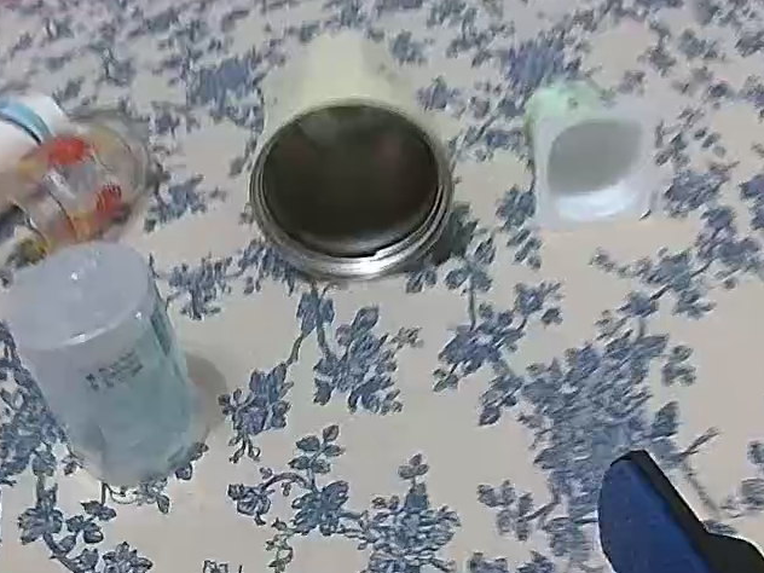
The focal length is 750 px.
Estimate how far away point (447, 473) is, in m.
0.265
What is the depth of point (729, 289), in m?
0.307
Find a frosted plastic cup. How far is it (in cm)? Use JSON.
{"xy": [91, 325], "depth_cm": 24.1}
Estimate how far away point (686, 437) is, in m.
0.255
